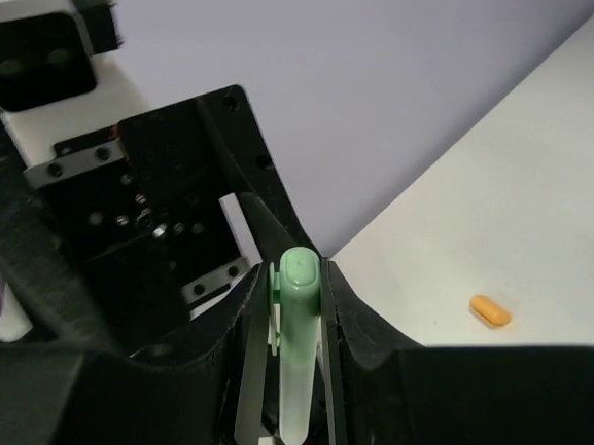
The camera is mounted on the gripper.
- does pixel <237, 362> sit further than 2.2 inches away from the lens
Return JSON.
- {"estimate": true}
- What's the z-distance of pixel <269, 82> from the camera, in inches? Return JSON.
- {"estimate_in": 23.9}
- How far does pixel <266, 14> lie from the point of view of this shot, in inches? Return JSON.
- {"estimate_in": 22.4}
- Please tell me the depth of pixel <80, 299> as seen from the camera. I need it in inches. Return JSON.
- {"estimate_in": 5.9}
